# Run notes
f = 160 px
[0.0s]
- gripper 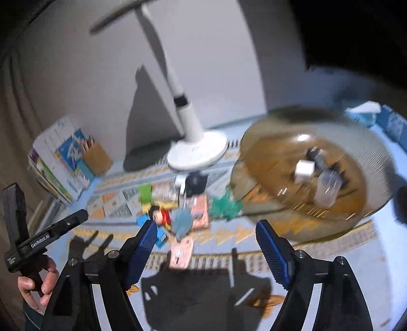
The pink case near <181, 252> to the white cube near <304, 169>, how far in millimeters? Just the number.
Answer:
221
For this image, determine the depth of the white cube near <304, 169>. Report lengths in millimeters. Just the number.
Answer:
209
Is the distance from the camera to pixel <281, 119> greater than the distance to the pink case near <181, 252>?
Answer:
Yes.
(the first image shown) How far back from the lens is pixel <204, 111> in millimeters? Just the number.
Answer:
410
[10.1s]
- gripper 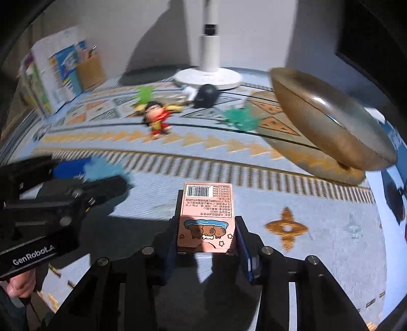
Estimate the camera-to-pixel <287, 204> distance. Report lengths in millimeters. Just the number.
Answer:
136
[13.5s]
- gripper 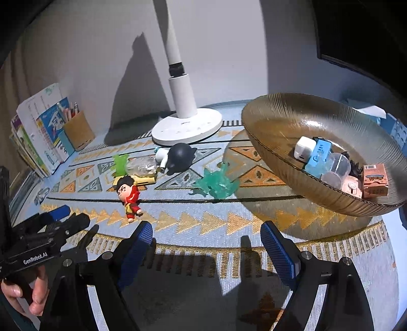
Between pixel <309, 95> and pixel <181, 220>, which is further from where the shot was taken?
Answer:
pixel <309, 95>
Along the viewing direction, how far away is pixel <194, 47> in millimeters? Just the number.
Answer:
270
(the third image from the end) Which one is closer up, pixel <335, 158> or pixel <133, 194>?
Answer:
pixel <335, 158>
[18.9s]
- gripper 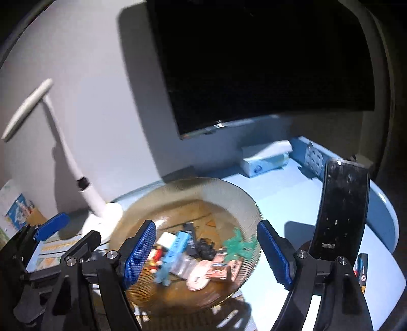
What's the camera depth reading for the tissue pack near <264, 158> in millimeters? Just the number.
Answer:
386
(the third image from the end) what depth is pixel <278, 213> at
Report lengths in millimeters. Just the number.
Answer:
131
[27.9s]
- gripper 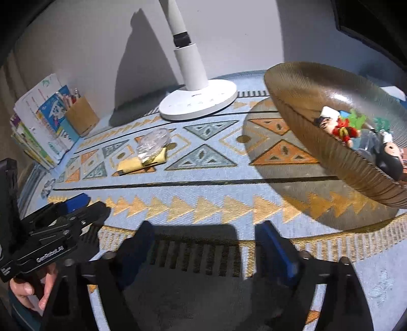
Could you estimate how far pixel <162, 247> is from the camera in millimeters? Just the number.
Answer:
128
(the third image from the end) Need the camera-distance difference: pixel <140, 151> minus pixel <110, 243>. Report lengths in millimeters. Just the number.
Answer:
145
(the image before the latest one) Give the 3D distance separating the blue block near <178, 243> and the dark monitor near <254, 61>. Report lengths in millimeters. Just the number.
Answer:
383
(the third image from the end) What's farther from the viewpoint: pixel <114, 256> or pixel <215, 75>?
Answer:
pixel <215, 75>
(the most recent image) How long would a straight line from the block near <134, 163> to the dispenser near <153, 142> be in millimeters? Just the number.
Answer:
38
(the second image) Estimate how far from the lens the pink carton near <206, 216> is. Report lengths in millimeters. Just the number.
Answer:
109
